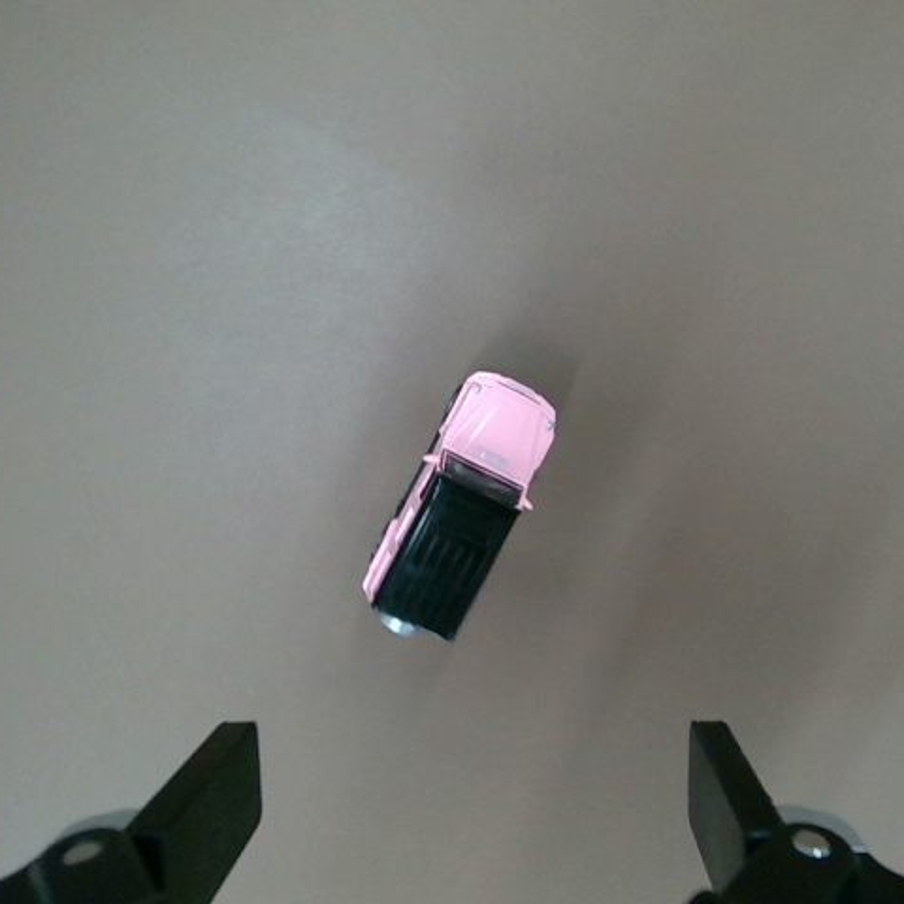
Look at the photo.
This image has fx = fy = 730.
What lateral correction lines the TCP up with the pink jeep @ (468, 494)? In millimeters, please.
Left by 14 millimeters.
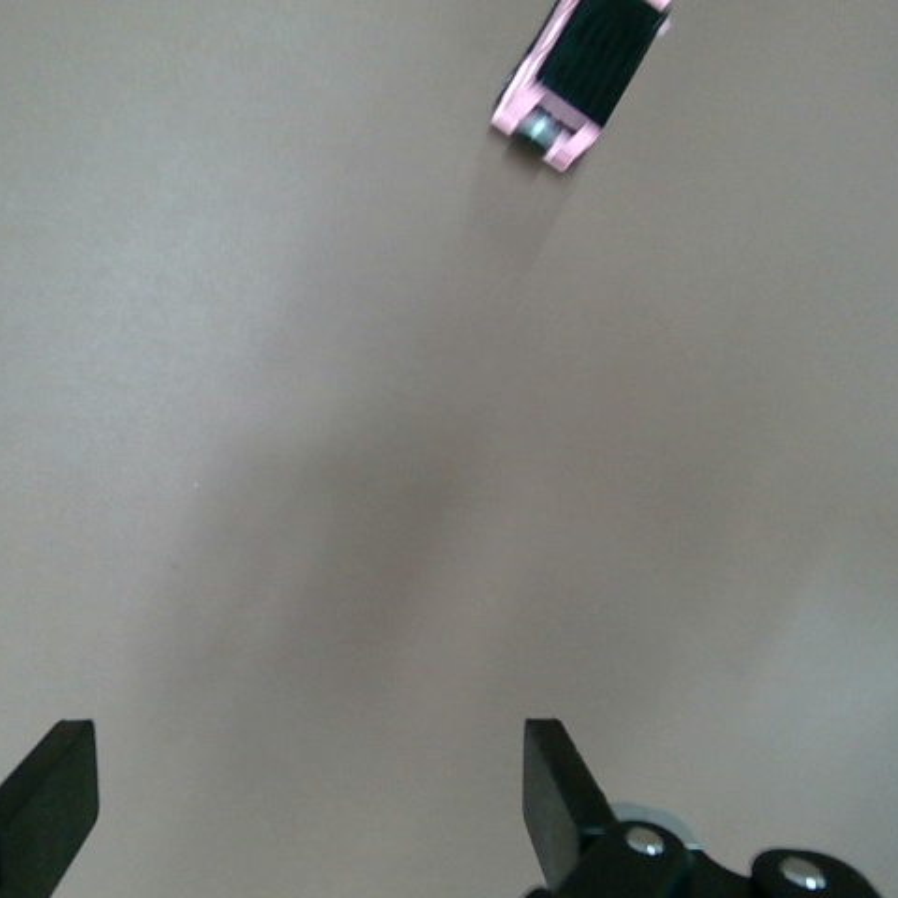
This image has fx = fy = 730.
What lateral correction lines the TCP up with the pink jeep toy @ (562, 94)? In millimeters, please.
Right by 107 millimeters.
